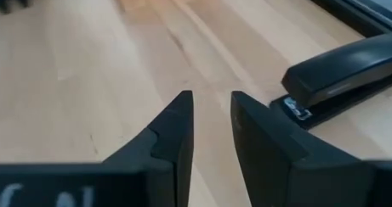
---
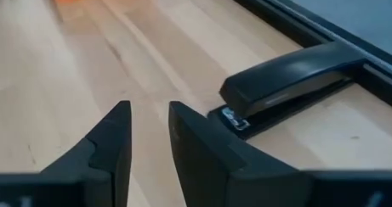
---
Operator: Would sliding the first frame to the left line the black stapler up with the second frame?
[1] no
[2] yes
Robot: [2] yes
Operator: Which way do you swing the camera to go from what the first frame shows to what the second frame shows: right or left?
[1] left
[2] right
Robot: [2] right
